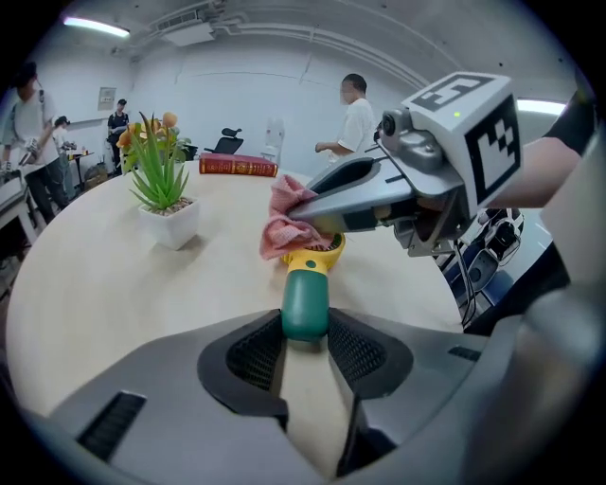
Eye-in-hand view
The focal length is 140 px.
How much extra distance from the camera does point (257, 152) have compared with point (292, 331)?
A) 347 centimetres B) 221 centimetres
Answer: B) 221 centimetres
How far does the camera sit from point (289, 153)?
A) 234 centimetres B) 109 centimetres
Answer: A) 234 centimetres
Between point (266, 166) and point (289, 153), what's the distance?
A) 148 centimetres B) 346 centimetres C) 97 centimetres D) 226 centimetres
Answer: D) 226 centimetres
Depth estimate for point (403, 121), please.
A) 13 centimetres B) 8 centimetres
Answer: B) 8 centimetres
Depth-wise, which is further back, point (334, 224) or point (266, 166)?
A) point (334, 224) B) point (266, 166)
Answer: B) point (266, 166)
Estimate how far from the lens point (294, 147) is.
A) 340 centimetres B) 506 centimetres C) 228 centimetres
Answer: C) 228 centimetres
